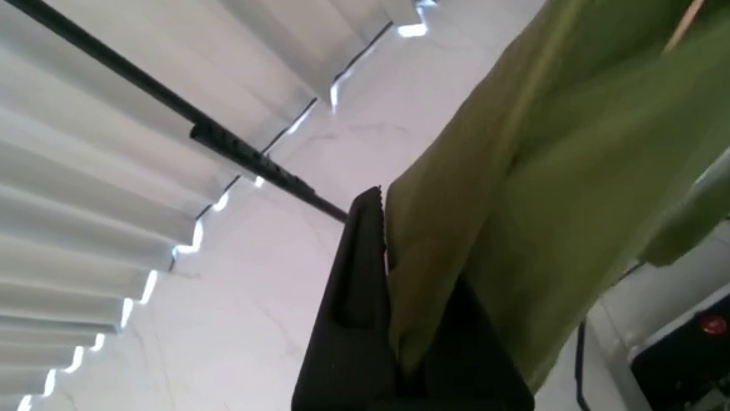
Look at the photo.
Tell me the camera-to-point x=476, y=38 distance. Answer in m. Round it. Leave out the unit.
1.3

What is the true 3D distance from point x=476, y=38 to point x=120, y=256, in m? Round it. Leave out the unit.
1.5

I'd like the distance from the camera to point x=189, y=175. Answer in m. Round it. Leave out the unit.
1.5

